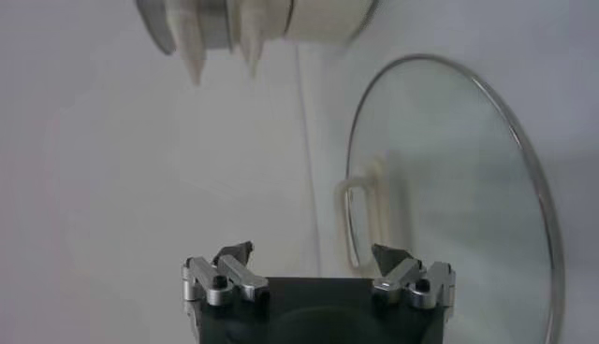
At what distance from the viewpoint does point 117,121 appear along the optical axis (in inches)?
23.36

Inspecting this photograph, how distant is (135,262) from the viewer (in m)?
0.599

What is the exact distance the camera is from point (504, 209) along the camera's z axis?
0.643 ft

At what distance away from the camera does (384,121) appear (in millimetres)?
316

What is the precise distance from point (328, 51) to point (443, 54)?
233 millimetres

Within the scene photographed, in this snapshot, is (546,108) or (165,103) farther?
(165,103)

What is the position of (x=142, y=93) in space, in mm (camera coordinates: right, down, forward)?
(-305, -164, 598)

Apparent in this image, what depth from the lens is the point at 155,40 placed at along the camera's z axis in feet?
0.918

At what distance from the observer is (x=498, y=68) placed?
0.614 feet

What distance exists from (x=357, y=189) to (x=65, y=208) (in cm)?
56.2

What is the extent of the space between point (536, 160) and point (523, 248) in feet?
0.179

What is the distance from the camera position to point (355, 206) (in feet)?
1.300

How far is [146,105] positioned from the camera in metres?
0.598

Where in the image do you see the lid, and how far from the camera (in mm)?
(449,197), 244 mm

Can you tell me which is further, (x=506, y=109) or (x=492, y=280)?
(x=492, y=280)

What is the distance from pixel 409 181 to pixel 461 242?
0.073 metres

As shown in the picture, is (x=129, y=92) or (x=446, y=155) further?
(x=129, y=92)

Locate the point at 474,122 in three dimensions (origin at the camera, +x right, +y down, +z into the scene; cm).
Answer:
(11.9, -3.7, 20.9)
